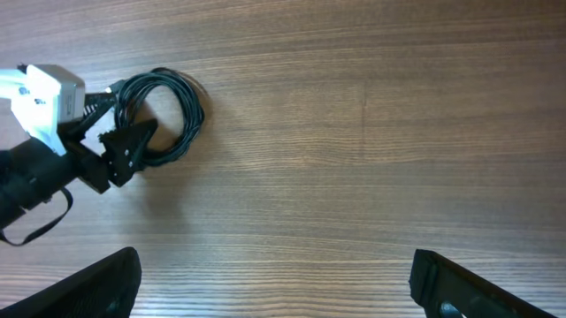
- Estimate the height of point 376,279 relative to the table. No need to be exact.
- About 0.00 meters
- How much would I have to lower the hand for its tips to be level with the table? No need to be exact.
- About 0.27 meters
